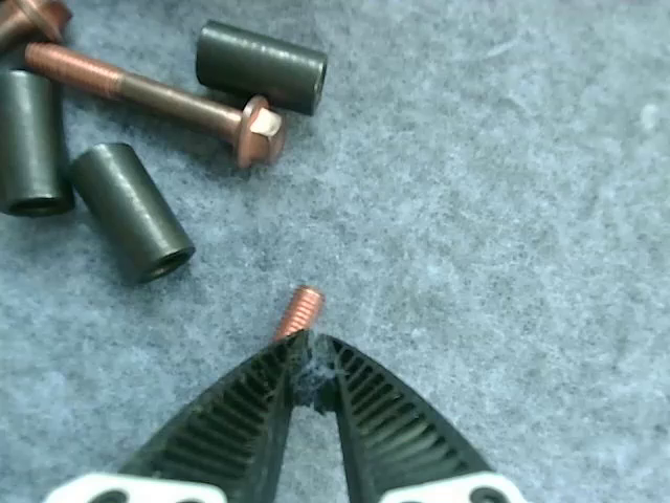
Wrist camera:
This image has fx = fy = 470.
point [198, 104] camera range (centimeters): 12.9
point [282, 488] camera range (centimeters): 12.9
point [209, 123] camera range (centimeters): 12.9
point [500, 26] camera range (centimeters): 15.3
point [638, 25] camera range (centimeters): 15.9
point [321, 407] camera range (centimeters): 11.2
